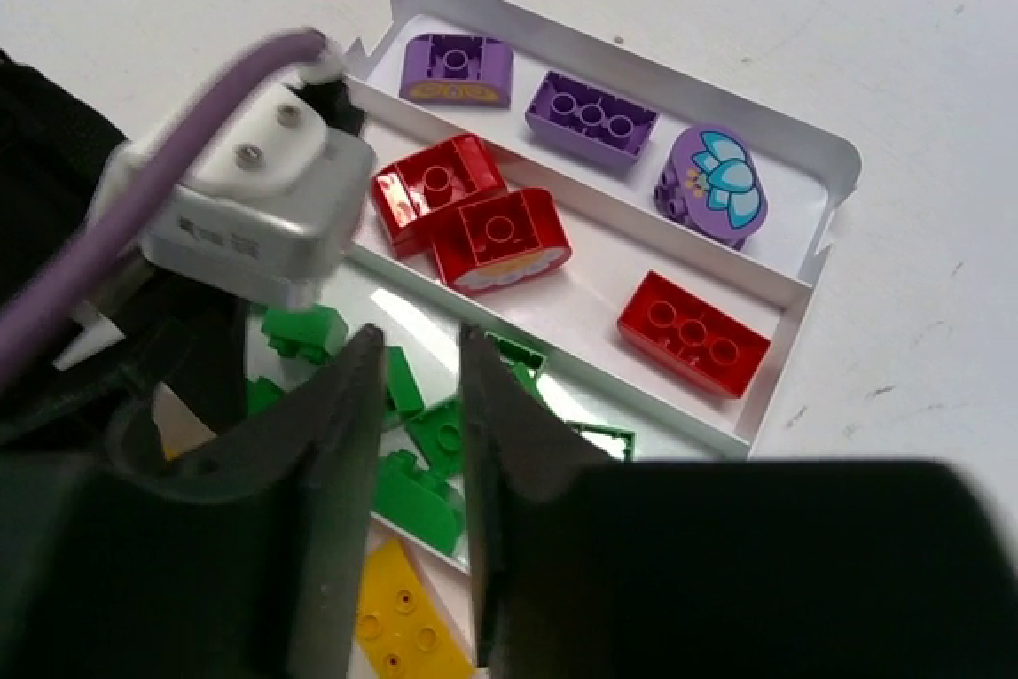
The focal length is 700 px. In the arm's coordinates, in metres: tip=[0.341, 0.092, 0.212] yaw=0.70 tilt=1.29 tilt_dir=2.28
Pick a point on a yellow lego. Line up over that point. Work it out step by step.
Yellow lego: at (405, 639)
Where the gripper would land: (453, 450)
Offset right in the picture ≈ -0.019 m
Offset up in the picture ≈ -0.073 m
Picture right, in the arm's axes = (cos(yaw), sin(yaw)) = (cos(0.70), sin(0.70)) = (0.765, 0.644)
Picture up, in the arm's axes = (-sin(yaw), cos(yaw)) = (-0.644, 0.765)
Move = offset right × picture right + offset up × picture up = -0.019 × (0.765, 0.644) + (-0.073) × (-0.644, 0.765) = (0.032, -0.068) m
New position = tip + move = (0.341, 0.092) + (0.032, -0.068) = (0.373, 0.024) m
Distance to move = √(0.032² + (-0.068)²) = 0.075 m
Lined up to begin with (within 0.02 m)? 0.075 ≥ 0.02, so no
